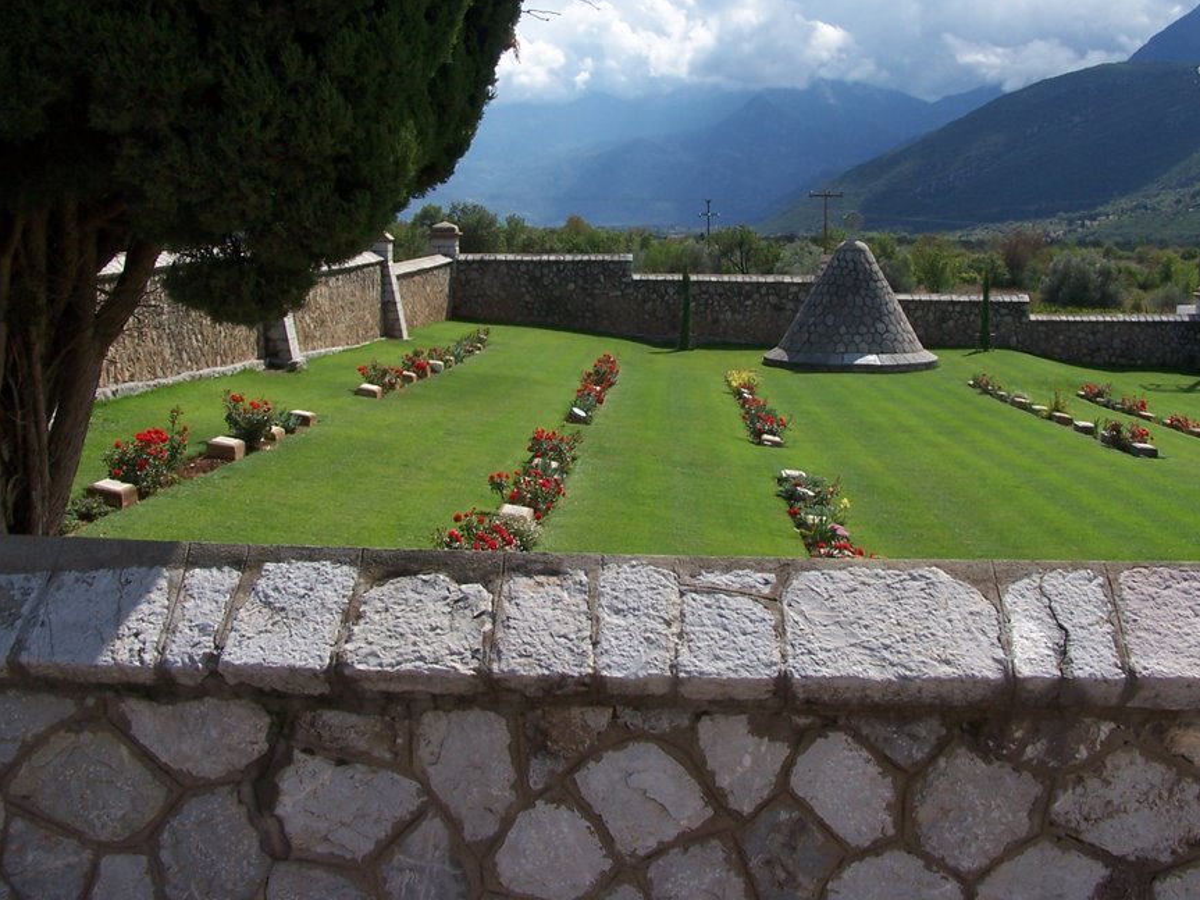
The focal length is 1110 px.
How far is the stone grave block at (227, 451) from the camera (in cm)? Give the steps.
Edges: (205, 446), (246, 451)
True size ≈ 35.4 cm
Size in the image = √((246 - 205)² + (451 - 446)²) = 41 px
Depth = focal length · true size / size in the image = 1110 · 35.4 / 41 = 958.4 cm
